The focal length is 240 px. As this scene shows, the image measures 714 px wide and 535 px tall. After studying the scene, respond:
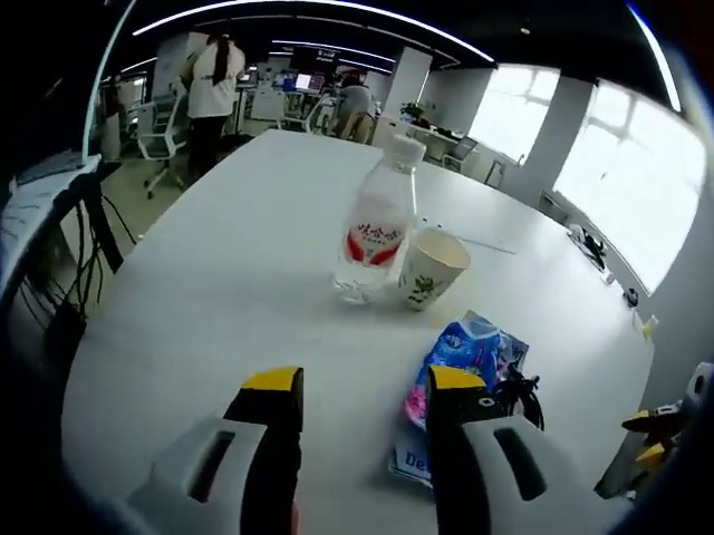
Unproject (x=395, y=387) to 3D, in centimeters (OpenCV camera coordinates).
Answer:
(2.8, 11.2, 19.6)

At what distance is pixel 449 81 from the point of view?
4.144 m

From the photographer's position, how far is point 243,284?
0.233 metres

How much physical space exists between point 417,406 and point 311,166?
21.38 inches

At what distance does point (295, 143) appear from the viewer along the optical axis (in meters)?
0.666

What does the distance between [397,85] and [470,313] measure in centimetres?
574.8

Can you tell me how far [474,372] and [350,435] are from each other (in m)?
0.128

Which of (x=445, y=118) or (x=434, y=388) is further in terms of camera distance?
(x=445, y=118)

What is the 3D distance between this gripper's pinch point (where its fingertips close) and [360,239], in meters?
0.103

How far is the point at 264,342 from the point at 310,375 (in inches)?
2.03

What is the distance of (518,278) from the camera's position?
412mm

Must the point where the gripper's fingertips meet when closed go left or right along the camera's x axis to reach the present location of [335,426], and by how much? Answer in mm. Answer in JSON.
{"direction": "left", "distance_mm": 21}

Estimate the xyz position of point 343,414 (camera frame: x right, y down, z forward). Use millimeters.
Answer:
(-18, 122, 165)

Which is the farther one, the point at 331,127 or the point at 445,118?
the point at 445,118

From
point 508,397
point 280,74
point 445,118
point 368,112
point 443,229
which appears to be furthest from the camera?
point 445,118

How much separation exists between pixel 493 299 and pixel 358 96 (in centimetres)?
237.2

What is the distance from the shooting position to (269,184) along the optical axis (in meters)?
0.412

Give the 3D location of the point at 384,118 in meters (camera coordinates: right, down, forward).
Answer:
(0.248, -1.857, 2.554)

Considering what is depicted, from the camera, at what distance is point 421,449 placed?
0.140 m

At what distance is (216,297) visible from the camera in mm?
211

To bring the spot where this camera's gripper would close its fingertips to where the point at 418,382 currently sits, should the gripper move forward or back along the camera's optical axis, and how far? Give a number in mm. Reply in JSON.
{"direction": "forward", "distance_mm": 50}

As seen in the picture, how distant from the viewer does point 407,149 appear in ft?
0.514

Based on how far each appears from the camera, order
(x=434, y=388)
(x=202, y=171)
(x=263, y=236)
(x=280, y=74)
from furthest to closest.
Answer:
(x=280, y=74) > (x=202, y=171) > (x=263, y=236) > (x=434, y=388)

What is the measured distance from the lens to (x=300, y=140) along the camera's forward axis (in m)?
0.704

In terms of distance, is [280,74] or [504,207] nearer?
[504,207]

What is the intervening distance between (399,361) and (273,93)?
445.8 centimetres

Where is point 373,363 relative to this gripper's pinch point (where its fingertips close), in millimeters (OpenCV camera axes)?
(11, 42, 85)
